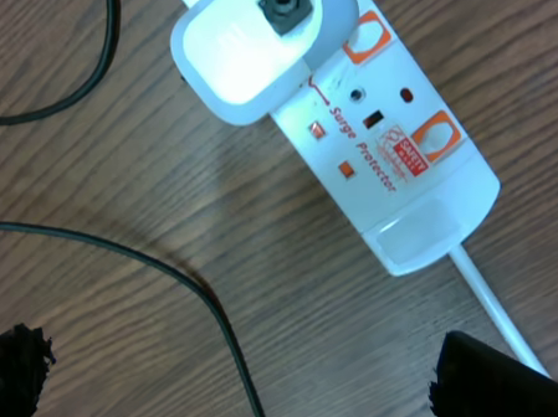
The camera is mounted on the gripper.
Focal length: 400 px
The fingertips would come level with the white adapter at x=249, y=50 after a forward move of 9.1cm.
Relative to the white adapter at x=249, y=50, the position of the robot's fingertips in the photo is lower.
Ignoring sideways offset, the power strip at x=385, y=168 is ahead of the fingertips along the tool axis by 10.3cm.
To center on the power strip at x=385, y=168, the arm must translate right.
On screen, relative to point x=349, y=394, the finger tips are higher.
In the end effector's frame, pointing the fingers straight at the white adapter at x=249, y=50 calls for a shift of 0.1cm to the right and 6.1cm up.
